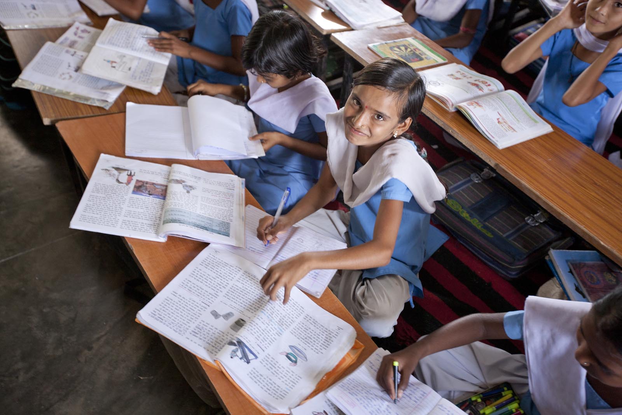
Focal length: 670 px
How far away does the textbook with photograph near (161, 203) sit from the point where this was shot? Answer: 1.45 meters
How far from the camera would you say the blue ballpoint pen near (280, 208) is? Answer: 1.42 meters
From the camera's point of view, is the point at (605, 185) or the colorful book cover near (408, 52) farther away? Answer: the colorful book cover near (408, 52)
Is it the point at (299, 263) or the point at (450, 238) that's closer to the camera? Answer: the point at (299, 263)
